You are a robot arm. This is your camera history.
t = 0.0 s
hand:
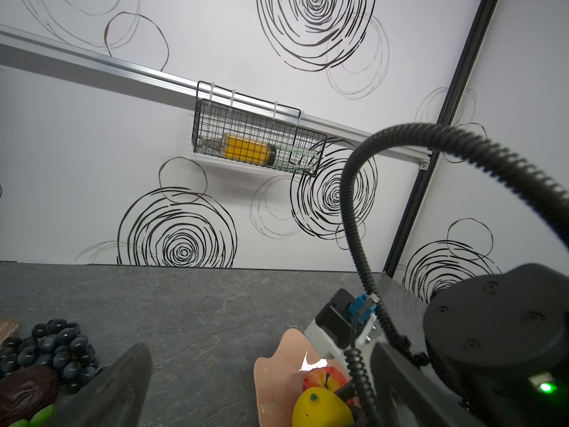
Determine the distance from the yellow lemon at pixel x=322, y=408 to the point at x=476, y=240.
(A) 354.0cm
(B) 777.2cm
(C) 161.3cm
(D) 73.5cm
(D) 73.5cm

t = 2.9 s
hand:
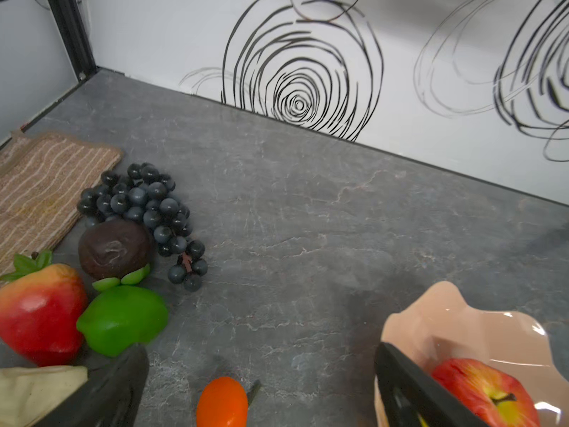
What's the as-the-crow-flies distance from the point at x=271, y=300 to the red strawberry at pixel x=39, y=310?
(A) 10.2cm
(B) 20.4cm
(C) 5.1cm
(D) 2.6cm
(B) 20.4cm

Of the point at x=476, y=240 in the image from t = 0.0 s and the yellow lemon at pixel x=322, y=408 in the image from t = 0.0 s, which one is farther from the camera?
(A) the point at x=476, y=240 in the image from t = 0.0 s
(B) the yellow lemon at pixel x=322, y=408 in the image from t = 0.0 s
(A) the point at x=476, y=240 in the image from t = 0.0 s

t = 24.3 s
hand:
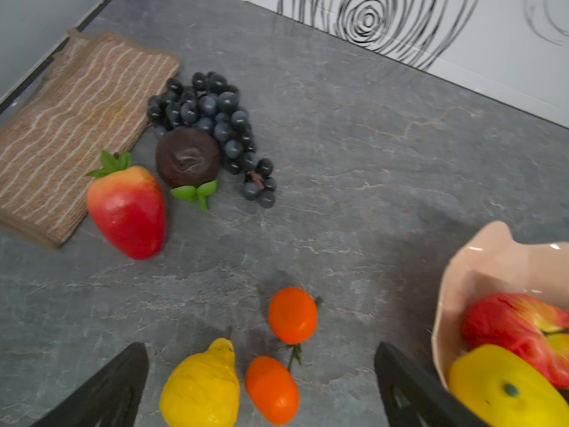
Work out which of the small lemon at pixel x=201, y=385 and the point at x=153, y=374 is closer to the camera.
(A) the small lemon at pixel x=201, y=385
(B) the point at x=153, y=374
(A) the small lemon at pixel x=201, y=385

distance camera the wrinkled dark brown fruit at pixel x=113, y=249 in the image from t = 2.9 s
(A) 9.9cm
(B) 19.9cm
(B) 19.9cm

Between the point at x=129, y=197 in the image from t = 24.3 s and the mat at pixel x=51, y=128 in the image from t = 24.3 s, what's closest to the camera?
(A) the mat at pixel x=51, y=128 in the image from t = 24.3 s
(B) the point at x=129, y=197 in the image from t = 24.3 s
(B) the point at x=129, y=197 in the image from t = 24.3 s

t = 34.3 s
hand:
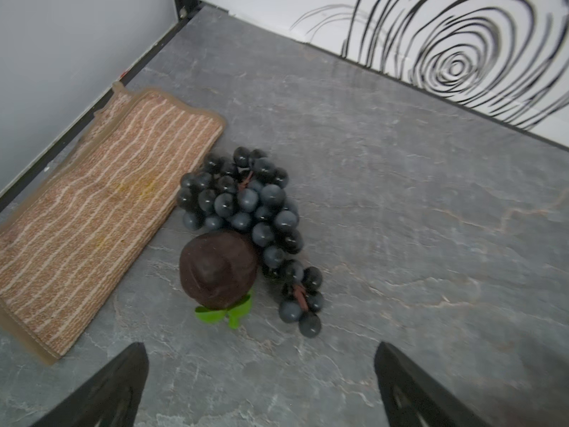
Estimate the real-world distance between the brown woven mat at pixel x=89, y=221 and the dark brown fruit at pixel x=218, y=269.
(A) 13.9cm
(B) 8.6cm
(A) 13.9cm

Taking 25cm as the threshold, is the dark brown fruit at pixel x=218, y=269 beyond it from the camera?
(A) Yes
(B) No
(B) No

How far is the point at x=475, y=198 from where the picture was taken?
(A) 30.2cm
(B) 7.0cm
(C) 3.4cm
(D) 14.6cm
(A) 30.2cm

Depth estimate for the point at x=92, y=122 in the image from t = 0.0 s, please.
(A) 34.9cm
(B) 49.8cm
(B) 49.8cm

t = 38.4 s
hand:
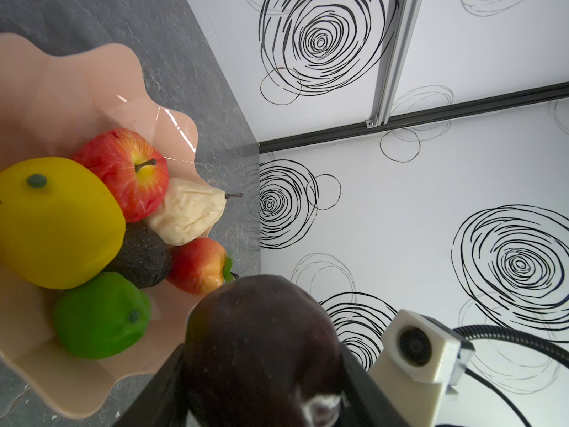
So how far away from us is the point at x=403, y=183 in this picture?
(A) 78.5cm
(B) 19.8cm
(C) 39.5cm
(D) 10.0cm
(A) 78.5cm

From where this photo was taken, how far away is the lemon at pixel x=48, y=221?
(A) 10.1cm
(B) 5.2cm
(A) 10.1cm

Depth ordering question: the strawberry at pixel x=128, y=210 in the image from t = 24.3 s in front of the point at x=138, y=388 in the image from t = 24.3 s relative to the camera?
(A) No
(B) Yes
(A) No

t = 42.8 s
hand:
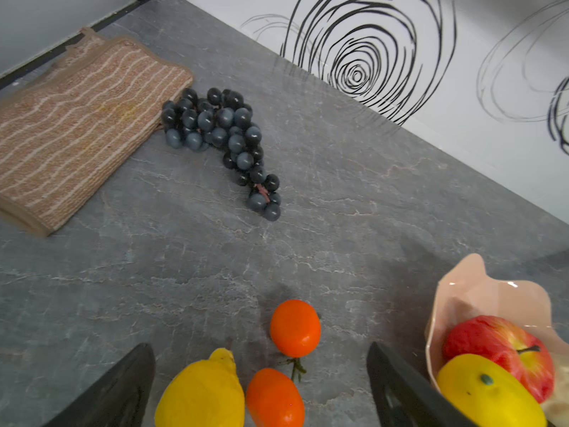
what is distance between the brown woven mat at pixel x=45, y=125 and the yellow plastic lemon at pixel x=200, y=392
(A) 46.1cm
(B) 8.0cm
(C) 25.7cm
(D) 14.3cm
(C) 25.7cm

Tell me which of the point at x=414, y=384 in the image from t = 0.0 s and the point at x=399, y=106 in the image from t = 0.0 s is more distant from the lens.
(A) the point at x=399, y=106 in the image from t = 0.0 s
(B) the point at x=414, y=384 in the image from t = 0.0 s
(A) the point at x=399, y=106 in the image from t = 0.0 s

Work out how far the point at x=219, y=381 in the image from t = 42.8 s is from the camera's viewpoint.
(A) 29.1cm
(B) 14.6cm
(B) 14.6cm

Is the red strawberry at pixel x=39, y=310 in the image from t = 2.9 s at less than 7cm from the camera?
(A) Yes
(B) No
(B) No

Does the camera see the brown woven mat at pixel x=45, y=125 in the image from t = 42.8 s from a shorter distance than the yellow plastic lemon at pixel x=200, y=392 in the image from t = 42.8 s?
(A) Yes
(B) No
(B) No

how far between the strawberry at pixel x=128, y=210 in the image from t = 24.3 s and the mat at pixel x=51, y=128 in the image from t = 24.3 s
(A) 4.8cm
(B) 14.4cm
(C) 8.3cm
(B) 14.4cm

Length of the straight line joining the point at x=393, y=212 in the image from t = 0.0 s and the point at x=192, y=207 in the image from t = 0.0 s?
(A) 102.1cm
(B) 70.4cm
(B) 70.4cm

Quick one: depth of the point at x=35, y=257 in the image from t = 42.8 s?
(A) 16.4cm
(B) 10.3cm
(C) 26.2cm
(A) 16.4cm

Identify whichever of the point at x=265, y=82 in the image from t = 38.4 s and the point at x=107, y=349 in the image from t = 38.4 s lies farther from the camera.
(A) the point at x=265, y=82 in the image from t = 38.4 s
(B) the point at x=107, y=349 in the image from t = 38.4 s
(A) the point at x=265, y=82 in the image from t = 38.4 s

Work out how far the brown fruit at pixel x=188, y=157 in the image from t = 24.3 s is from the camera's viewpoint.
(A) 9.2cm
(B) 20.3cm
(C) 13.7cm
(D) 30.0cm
(B) 20.3cm

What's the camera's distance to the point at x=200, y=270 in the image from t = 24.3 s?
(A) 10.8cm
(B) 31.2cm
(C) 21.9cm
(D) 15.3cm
(C) 21.9cm

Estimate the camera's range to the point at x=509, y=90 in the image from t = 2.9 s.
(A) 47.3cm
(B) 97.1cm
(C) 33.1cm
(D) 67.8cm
(A) 47.3cm

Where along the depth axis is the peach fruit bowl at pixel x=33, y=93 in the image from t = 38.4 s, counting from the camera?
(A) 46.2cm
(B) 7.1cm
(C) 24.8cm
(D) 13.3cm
(D) 13.3cm

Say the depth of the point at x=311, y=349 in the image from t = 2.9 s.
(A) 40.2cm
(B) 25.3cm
(B) 25.3cm

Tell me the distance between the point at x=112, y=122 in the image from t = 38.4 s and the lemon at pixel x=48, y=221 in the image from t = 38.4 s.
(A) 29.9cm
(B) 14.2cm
(B) 14.2cm

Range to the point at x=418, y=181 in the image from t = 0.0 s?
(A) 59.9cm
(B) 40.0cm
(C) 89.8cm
(C) 89.8cm

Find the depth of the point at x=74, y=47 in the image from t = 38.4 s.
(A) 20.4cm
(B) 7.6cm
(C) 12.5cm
(A) 20.4cm

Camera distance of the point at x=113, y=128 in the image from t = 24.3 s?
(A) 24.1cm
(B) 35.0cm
(A) 24.1cm

